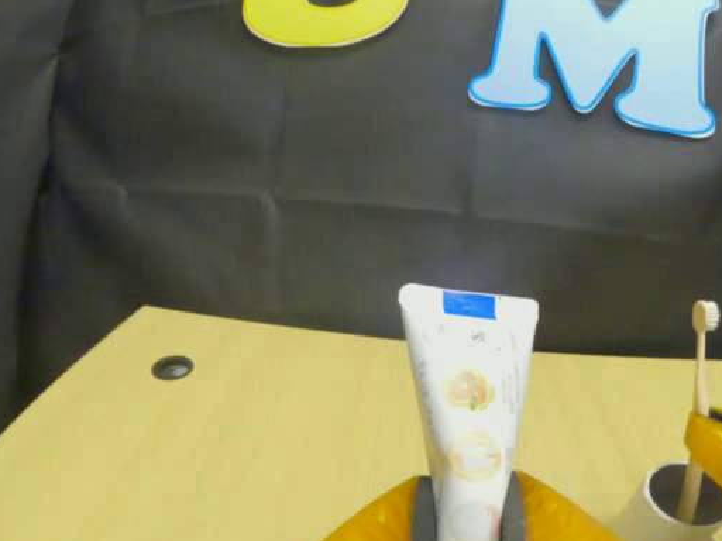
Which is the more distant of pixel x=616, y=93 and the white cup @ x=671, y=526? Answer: pixel x=616, y=93
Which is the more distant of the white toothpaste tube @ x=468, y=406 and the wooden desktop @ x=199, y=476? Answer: the wooden desktop
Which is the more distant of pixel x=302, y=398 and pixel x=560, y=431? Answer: pixel x=302, y=398
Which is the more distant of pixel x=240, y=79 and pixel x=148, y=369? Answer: pixel x=240, y=79
